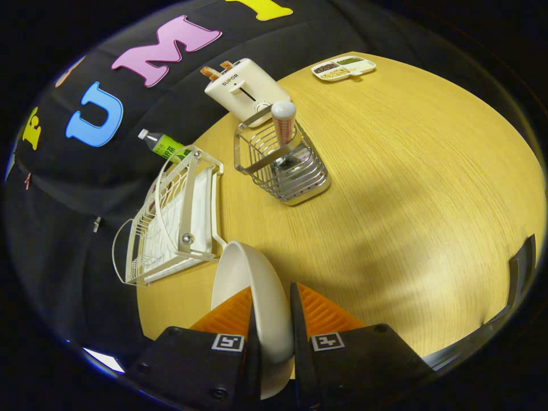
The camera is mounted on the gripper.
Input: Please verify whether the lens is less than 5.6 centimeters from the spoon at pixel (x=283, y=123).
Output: Nope
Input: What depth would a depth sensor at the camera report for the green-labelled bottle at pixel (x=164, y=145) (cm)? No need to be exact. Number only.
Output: 41
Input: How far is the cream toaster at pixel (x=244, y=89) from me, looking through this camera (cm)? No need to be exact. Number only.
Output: 28
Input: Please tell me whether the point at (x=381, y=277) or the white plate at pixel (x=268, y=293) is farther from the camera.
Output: point at (x=381, y=277)
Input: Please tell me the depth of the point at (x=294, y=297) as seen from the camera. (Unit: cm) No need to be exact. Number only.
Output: 11
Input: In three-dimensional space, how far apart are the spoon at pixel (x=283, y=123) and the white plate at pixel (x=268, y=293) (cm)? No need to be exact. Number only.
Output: 12
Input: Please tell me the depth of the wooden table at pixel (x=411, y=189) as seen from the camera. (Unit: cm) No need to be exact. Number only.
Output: 15
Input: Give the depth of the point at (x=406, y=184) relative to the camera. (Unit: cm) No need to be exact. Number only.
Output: 16
